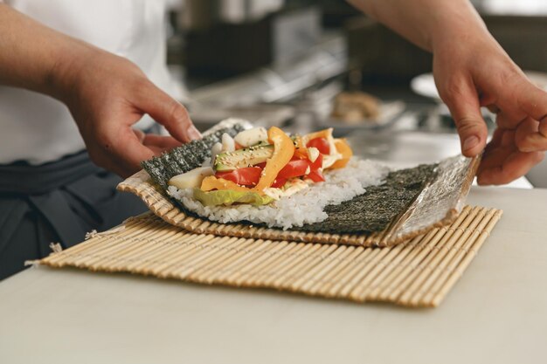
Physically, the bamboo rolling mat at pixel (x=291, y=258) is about 25.1cm in length.
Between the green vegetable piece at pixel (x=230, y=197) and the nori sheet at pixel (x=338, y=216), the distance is 7.0cm.
